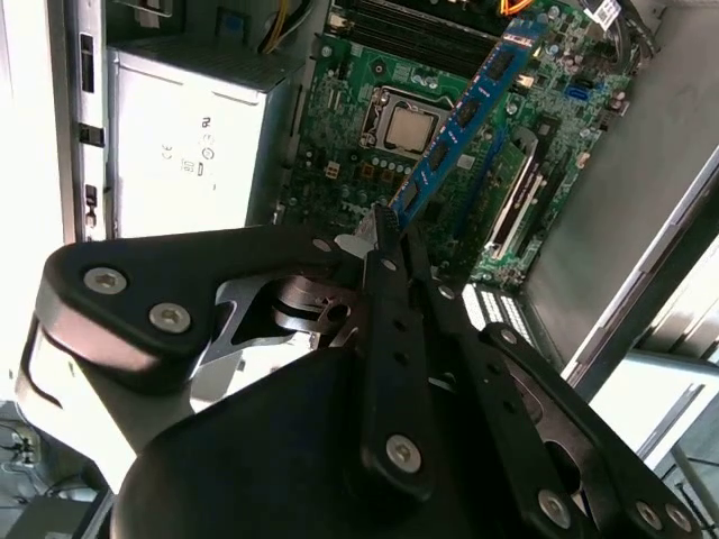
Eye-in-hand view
[INFO] closest between the surface at 44,487 and the surface at 318,40: the surface at 318,40
[INFO] the surface at 90,367 camera depth: 73 mm
[INFO] the surface at 153,254/the motherboard seen at 360,80 closer to camera: the surface at 153,254
[INFO] distance from camera to the surface at 338,294: 117 mm
[INFO] closer to camera (the surface at 690,474 vs the surface at 504,255): the surface at 504,255
